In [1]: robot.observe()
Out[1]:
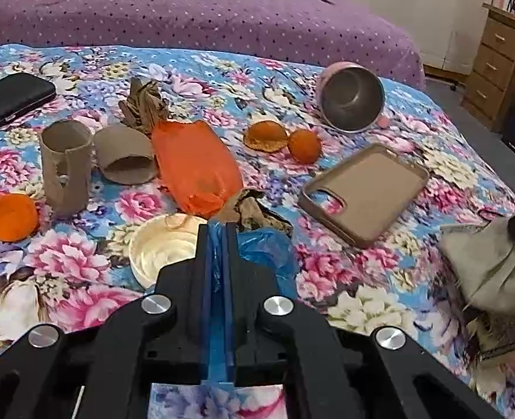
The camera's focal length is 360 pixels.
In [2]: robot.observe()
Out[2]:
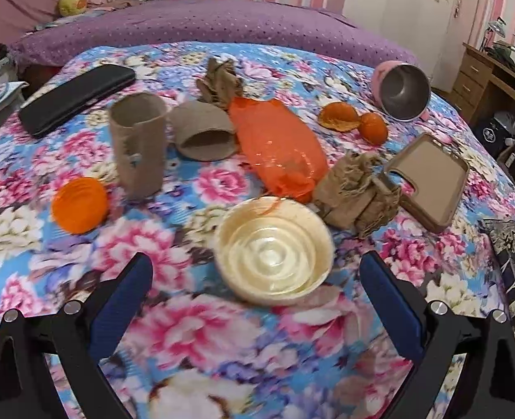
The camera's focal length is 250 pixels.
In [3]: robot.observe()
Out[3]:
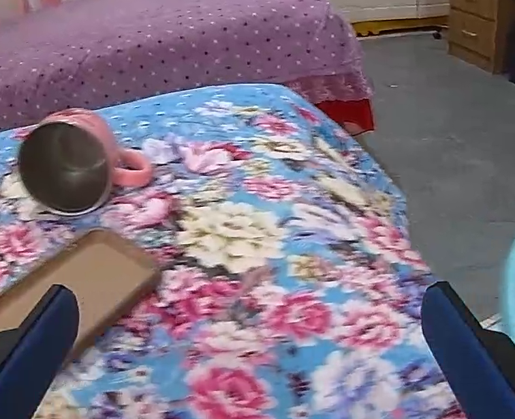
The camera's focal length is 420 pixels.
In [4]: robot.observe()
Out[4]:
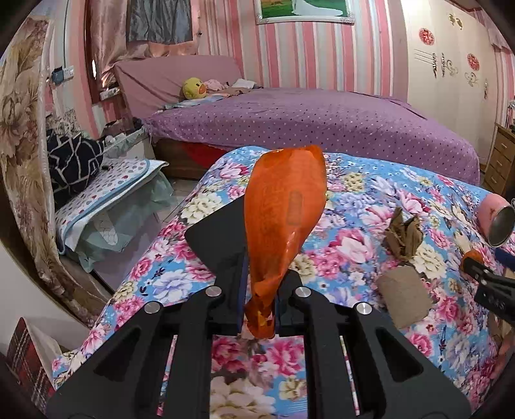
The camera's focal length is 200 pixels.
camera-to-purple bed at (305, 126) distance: 81.5 centimetres
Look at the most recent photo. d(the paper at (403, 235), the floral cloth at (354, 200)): 9.7 centimetres
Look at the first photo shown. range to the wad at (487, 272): 21.4 centimetres
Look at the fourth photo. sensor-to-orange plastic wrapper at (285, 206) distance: 8.3 centimetres
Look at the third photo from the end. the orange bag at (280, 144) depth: 18.2 centimetres
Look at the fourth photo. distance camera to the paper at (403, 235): 16.9 centimetres
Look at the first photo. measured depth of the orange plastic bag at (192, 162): 28.8 centimetres
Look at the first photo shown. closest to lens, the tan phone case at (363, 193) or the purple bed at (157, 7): the tan phone case
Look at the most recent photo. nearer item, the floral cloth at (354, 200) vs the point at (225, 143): the floral cloth at (354, 200)
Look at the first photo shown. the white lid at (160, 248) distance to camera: 21.9 centimetres
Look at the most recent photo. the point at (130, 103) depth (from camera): 106.8 centimetres
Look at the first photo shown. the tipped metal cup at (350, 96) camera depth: 41.5 centimetres
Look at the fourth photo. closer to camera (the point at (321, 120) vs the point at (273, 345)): the point at (273, 345)
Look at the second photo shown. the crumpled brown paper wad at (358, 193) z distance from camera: 12.6 centimetres
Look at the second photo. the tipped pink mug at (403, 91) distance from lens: 29.3 centimetres
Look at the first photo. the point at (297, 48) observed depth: 100.1 centimetres
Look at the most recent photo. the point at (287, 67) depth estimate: 225.2 centimetres
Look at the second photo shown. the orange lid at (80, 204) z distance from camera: 13.2 centimetres
